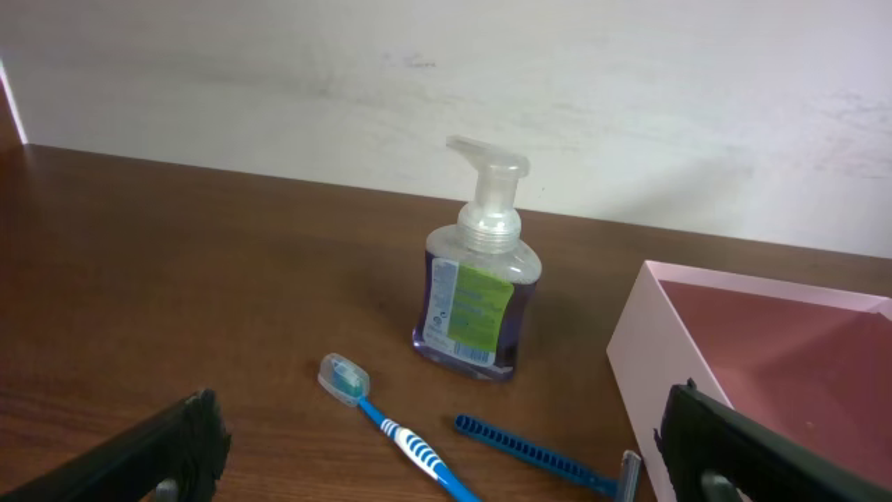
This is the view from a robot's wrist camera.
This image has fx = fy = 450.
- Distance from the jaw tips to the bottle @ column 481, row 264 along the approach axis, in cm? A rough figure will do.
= 19
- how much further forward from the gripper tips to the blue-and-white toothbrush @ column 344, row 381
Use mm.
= 160
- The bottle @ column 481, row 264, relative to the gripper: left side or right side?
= right
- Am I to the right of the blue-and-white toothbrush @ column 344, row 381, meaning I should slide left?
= Yes
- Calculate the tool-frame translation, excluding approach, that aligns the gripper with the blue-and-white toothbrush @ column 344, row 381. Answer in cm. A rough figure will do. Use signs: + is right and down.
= (-7, 14)
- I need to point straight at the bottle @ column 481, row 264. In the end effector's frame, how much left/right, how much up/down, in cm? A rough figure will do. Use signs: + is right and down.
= (2, 6)
